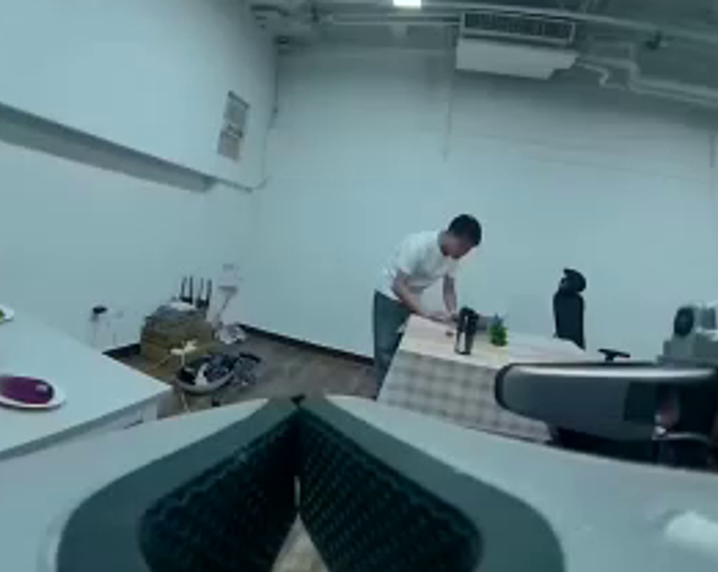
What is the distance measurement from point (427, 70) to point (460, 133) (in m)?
0.724

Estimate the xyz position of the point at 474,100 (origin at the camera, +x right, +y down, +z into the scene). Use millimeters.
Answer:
(1140, -1716, 3642)

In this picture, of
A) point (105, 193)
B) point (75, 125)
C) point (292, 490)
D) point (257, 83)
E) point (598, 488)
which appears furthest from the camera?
point (257, 83)

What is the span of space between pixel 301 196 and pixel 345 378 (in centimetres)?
176.4

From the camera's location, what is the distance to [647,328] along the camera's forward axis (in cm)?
357.2

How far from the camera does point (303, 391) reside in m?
3.093

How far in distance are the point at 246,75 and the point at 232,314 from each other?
236.3cm

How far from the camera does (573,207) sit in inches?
141.24

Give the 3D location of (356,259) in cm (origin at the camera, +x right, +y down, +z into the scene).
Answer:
(-2.3, -24.2, 392.6)

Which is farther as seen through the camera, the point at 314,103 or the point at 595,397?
the point at 314,103

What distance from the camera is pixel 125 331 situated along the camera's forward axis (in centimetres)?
276.2

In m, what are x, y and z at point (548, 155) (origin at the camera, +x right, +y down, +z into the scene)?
(1.779, -1.137, 3.584)

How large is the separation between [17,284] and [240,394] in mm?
1547

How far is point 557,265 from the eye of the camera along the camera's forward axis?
3660 mm

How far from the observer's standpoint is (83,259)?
220.1cm

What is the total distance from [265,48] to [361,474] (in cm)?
420.6

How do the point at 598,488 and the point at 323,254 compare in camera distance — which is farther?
the point at 323,254

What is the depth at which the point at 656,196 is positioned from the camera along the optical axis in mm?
3449

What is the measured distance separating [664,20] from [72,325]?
5.225 m

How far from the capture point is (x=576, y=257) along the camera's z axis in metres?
3.624

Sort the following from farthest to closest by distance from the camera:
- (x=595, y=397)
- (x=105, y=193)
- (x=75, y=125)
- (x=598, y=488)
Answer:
1. (x=105, y=193)
2. (x=75, y=125)
3. (x=595, y=397)
4. (x=598, y=488)

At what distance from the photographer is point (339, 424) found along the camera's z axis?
98 millimetres

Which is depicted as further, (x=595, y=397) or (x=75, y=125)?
(x=75, y=125)
